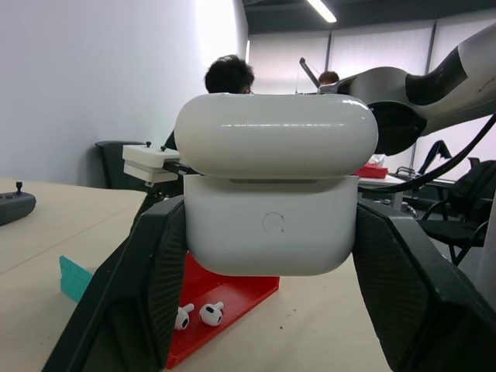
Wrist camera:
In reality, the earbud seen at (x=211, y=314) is 1.8 centimetres wide.
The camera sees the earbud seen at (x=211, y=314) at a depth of 24.7 centimetres.
